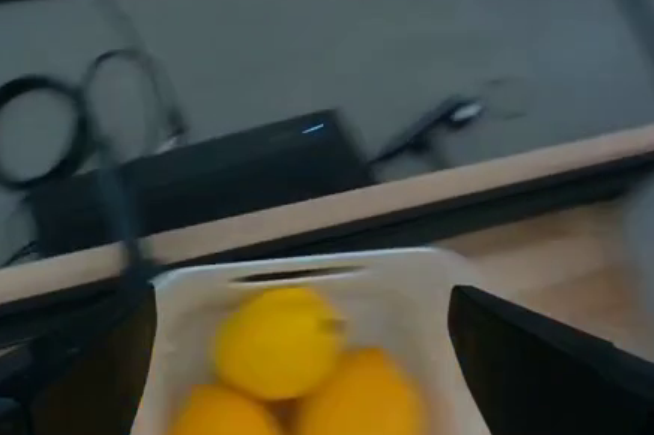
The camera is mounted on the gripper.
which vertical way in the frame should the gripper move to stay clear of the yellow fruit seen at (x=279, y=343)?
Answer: up
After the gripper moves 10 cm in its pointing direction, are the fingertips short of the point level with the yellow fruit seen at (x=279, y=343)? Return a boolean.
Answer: False
